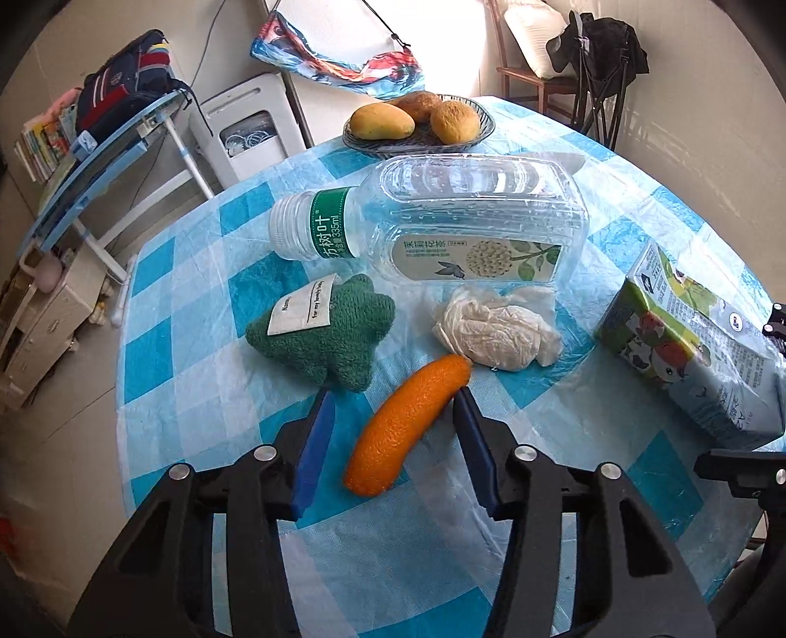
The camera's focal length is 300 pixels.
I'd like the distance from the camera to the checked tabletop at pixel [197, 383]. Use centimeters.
15.0 cm
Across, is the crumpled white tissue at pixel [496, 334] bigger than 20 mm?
yes
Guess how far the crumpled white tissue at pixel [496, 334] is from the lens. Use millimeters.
124 mm
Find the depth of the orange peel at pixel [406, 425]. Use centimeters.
10.8 cm
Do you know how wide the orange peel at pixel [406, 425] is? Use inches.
0.8 in
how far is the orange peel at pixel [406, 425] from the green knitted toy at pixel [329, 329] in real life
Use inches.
2.0 in
